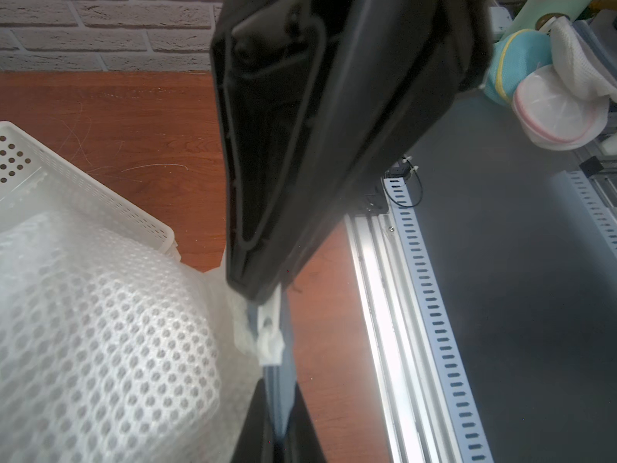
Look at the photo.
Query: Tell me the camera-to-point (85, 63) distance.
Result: 526 mm
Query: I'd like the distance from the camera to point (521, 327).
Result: 426 mm
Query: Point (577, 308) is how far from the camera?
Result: 452 mm
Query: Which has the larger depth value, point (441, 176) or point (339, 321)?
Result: Point (441, 176)
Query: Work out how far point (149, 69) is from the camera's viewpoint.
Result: 556 mm
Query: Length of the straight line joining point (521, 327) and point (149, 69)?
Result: 836 mm
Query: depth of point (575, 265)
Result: 486 mm
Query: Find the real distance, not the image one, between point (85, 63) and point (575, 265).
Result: 1011 mm
